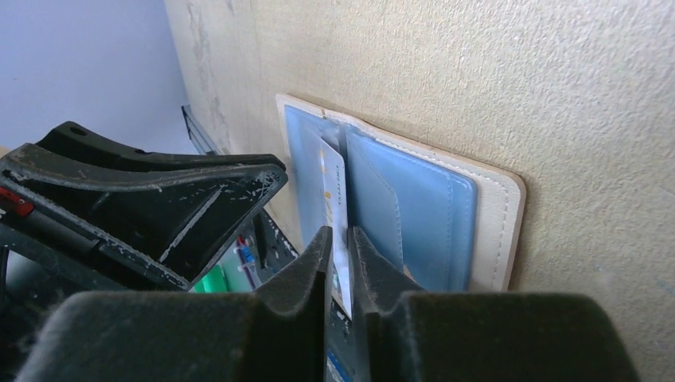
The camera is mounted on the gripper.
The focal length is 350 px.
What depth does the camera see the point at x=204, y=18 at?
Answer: Approx. 32.1 centimeters
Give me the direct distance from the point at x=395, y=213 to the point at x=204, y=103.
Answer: Approx. 39.1 centimeters
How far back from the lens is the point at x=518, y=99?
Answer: Approx. 8.3 centimeters
